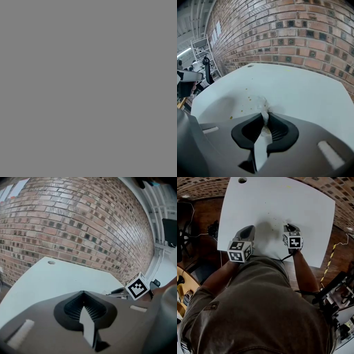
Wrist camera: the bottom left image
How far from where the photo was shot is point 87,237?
0.45 metres

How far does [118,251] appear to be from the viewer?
0.64 meters

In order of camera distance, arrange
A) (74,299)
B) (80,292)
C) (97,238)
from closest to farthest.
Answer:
1. (74,299)
2. (80,292)
3. (97,238)

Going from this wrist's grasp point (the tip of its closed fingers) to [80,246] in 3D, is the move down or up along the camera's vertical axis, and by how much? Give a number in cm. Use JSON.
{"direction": "up", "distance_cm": 22.9}

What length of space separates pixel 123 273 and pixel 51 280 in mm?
1133

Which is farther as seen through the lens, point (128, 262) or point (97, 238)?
point (128, 262)

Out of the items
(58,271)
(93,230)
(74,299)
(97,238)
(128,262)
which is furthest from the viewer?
(128,262)

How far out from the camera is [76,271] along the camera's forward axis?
1.270 feet

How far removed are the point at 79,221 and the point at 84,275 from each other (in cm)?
45.7

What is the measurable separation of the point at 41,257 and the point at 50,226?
28.3cm

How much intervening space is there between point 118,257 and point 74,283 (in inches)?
27.30

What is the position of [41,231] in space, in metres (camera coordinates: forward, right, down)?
(0.281, -0.378, -0.287)

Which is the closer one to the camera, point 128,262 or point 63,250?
point 63,250

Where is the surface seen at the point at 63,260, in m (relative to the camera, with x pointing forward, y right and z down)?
(0.458, -0.242, -0.048)

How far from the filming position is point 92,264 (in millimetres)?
593

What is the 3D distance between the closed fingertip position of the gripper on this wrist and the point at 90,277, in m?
0.28

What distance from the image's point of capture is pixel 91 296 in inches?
3.23

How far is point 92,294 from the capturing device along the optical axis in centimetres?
9.2

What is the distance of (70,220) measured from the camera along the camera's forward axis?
33.1 centimetres

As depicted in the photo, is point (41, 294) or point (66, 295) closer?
point (66, 295)

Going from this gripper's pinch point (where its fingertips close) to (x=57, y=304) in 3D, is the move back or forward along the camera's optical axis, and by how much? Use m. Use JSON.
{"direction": "back", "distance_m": 0.059}

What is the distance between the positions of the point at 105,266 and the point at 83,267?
306mm

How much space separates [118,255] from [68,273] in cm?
68.5

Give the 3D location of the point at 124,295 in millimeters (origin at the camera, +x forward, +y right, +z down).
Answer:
(170, 146, 118)

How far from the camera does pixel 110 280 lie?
49.3 cm

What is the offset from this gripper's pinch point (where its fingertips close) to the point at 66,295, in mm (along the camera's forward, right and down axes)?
(-29, -34, 1)

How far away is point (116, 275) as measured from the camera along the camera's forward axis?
86.5cm
